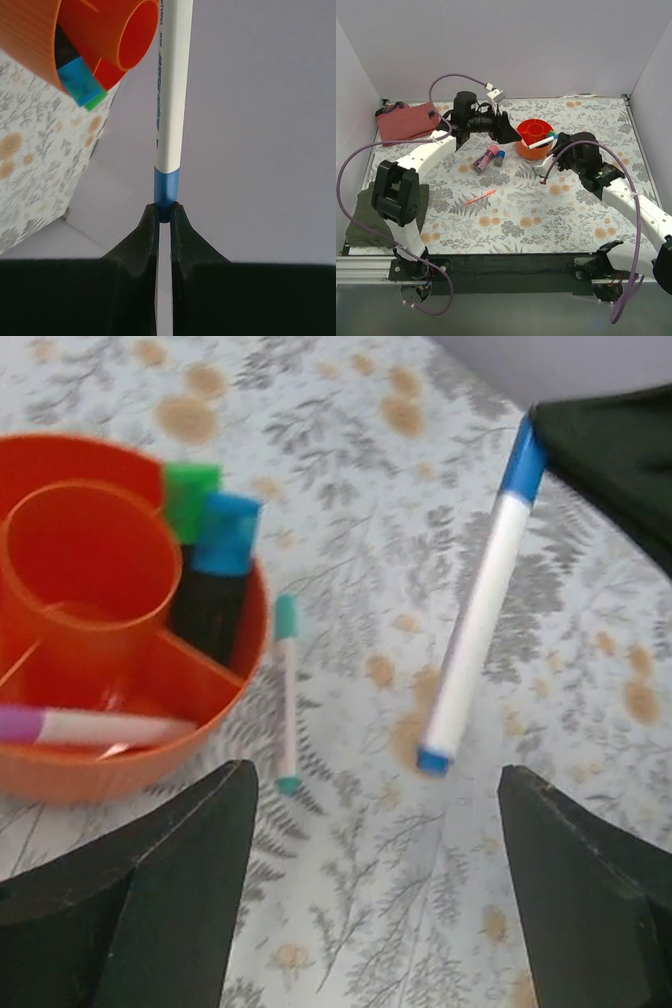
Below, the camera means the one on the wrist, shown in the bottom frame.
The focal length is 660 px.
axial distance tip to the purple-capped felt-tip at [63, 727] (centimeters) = 6.5
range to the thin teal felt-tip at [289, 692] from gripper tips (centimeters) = 23.9
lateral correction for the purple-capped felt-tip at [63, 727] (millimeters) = 118 left
